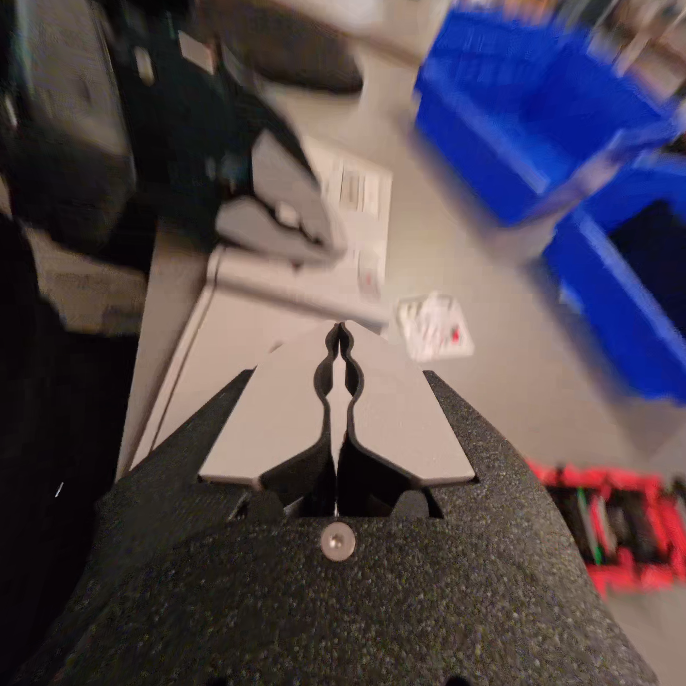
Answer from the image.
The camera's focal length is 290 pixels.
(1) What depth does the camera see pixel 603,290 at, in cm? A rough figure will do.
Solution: About 28 centimeters.
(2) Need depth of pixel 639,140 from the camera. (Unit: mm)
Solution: 277 millimeters or so.
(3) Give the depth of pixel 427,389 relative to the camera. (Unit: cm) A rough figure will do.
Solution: The camera is 9 centimeters from pixel 427,389.
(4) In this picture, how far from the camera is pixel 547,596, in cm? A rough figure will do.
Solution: Estimated at 4 centimeters.
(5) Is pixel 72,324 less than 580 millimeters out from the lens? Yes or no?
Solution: No
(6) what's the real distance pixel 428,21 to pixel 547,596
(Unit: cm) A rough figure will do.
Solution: Roughly 76 centimeters.
